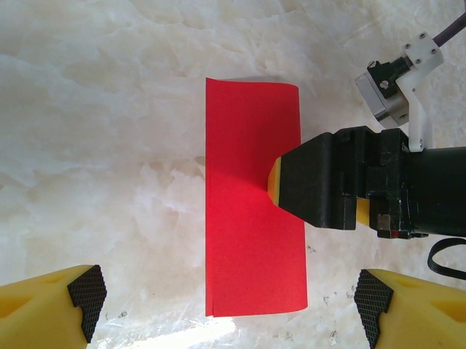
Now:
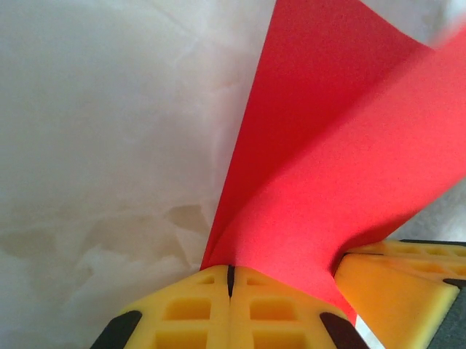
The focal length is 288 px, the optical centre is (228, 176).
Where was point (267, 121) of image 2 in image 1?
[220, 127]
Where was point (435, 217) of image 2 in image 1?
hidden
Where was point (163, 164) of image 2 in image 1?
[190, 141]
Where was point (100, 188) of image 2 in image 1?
[173, 149]
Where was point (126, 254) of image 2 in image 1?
[183, 172]
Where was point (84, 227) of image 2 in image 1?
[170, 161]
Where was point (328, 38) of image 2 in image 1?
[234, 98]
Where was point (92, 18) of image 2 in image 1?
[166, 104]
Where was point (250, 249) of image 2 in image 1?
[229, 176]
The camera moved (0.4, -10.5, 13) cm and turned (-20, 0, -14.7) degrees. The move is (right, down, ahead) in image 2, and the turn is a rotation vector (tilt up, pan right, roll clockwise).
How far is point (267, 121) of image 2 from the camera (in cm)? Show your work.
Match in image 1: (220, 127)
Lens distortion: small
With the camera's turn undone = (220, 127) rotated by (20, 0, 14.7) degrees = (247, 13)
Parallax in y = 13 - 121 = -108 px
Pixels from centre = 13 - 176 = -163 px
Depth = (focal length · move down - pixels from centre · move ahead) / parallax = (288 · (-10.5) - (-163) · 13) / (-108) = (-3024 - (-2119)) / (-108) = -905 / (-108) = 8.4 cm
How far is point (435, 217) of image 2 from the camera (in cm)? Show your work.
Match in image 1: hidden, so can't triangulate
Depth by eye ≈ 16.4 cm
